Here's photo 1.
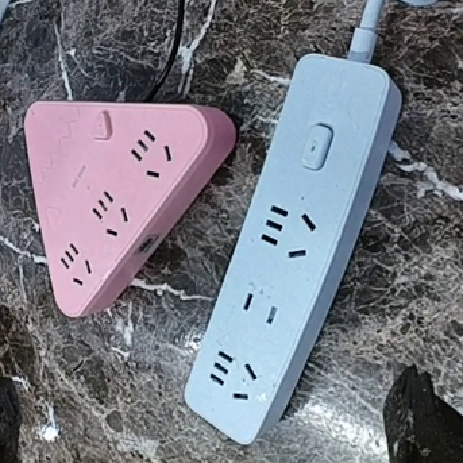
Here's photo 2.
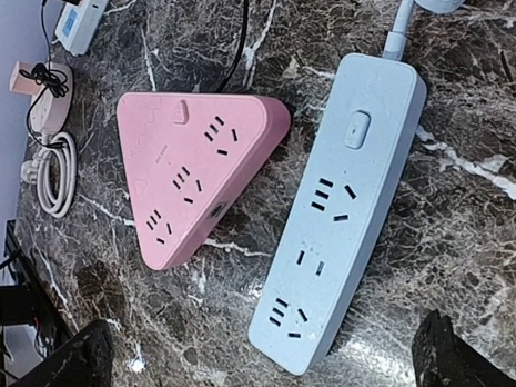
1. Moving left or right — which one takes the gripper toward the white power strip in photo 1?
right
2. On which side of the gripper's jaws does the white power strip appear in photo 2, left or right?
right
